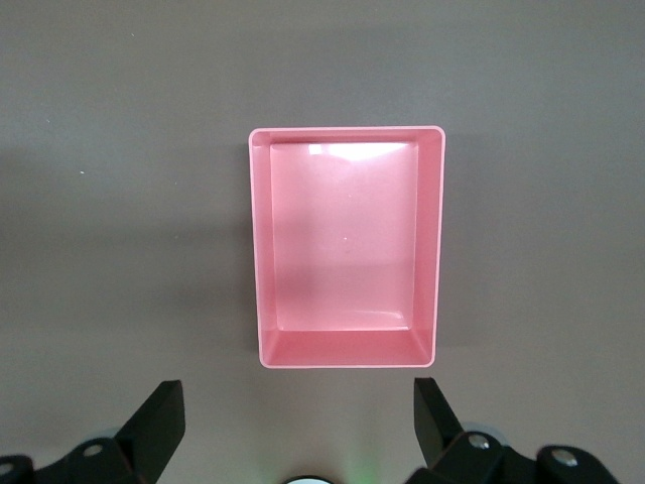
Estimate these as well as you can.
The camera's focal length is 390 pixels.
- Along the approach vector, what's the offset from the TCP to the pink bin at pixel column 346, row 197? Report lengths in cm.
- I'd say 43.5 centimetres.
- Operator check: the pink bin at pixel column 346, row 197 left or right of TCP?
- Confirmed: right.
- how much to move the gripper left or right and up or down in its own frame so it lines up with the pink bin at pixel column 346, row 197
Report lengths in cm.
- Go 4.7 centimetres to the right and 8.0 centimetres up.
